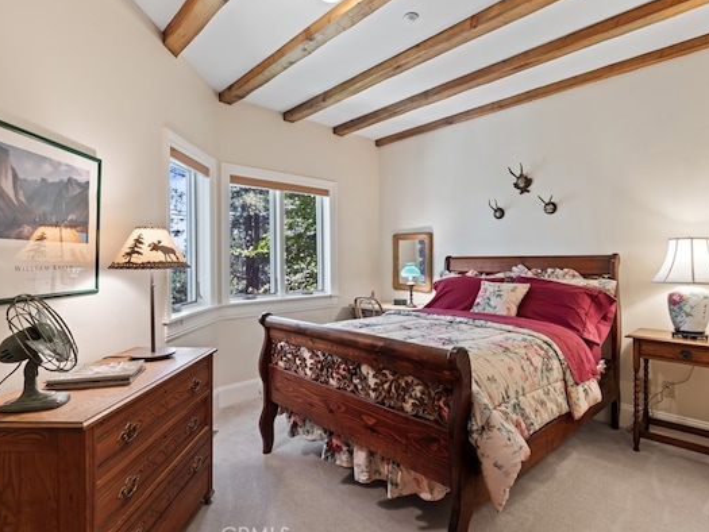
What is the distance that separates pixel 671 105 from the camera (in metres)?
2.94

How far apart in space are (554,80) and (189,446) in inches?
147

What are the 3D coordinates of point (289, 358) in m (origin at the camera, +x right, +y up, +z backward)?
(-0.43, -0.61, -2.64)

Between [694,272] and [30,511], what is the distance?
3.54m

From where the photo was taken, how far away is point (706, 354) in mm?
2509

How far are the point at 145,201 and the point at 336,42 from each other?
5.47 ft

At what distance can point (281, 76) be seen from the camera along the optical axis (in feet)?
10.7

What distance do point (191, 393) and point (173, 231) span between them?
1562 millimetres

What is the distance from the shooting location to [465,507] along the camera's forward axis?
1724mm

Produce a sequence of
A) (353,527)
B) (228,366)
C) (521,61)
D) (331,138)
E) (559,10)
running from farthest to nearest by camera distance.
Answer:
1. (331,138)
2. (228,366)
3. (521,61)
4. (559,10)
5. (353,527)

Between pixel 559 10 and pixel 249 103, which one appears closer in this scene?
pixel 559 10

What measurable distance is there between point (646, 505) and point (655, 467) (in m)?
0.51

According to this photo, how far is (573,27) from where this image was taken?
2.59m

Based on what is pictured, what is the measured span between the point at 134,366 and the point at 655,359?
10.4 ft

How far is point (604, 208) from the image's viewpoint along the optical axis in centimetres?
327

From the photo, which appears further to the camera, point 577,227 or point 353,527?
point 577,227

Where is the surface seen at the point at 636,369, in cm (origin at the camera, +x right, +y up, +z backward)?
(191, -70, -277)

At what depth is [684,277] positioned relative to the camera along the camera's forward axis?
8.68 ft

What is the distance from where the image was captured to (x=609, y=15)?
2.46 m

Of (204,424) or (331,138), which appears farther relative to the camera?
(331,138)

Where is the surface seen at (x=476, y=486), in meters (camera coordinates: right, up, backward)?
(0.53, -0.97, -1.79)

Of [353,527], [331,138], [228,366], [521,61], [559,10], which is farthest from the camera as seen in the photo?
[331,138]

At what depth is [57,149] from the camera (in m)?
1.69
